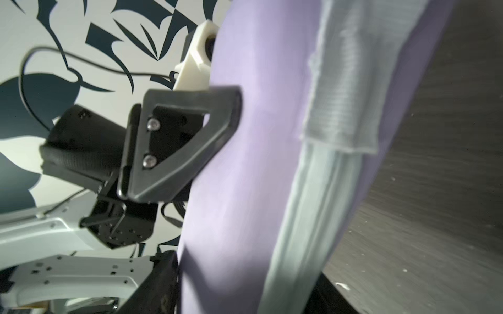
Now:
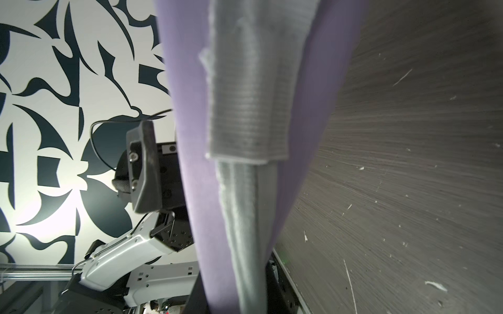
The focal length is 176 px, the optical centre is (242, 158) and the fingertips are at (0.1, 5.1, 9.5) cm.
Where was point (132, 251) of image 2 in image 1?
[41, 238]
